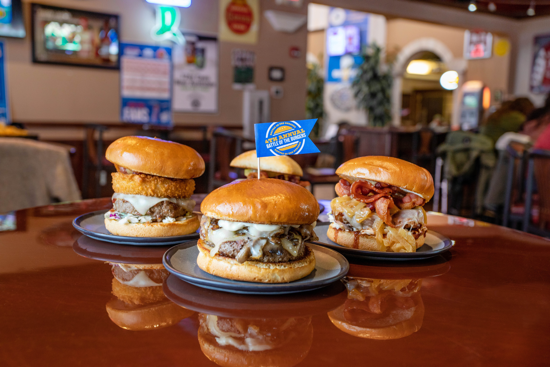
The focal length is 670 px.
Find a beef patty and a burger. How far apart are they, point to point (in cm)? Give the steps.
Beef patty: pixel (267, 250), depth ≈ 64.8 cm
Burger: pixel (258, 231), depth ≈ 64.3 cm
Offset in the image plane ≈ 2.0 cm
Depth offset = 64.8 − 64.3 = 0.5 cm
Distance = √(offset in the image plane² + depth offset²) = √(2.0² + 0.5²) = 2.1 cm
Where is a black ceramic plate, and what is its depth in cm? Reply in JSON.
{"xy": [207, 280], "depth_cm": 61.8}
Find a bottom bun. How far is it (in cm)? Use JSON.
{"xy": [255, 267], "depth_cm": 63.6}
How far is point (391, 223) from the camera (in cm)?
78.9
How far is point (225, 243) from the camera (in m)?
0.65
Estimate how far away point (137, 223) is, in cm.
81.1
